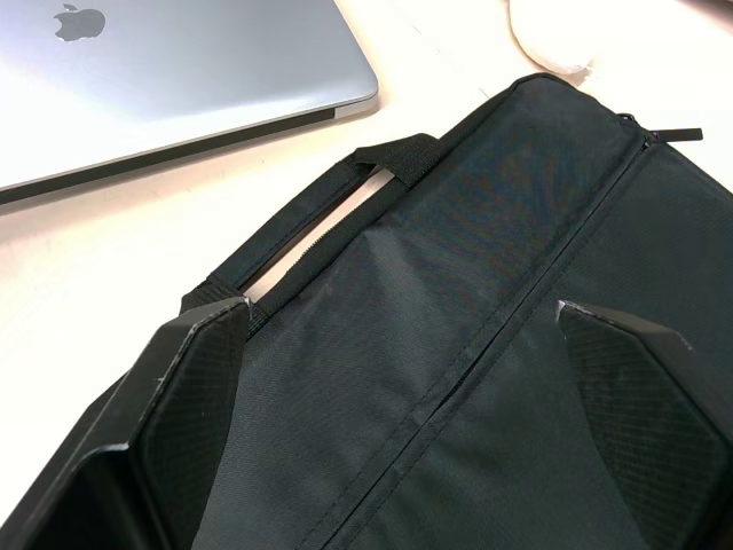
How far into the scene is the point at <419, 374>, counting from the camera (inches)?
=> 8.1 inches
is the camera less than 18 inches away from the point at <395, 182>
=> yes
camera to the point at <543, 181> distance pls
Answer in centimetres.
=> 25.2 centimetres
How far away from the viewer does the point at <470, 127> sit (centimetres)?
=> 26.4 centimetres
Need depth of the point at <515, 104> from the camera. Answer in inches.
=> 10.6 inches
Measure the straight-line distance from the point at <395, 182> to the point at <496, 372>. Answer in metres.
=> 0.112 metres
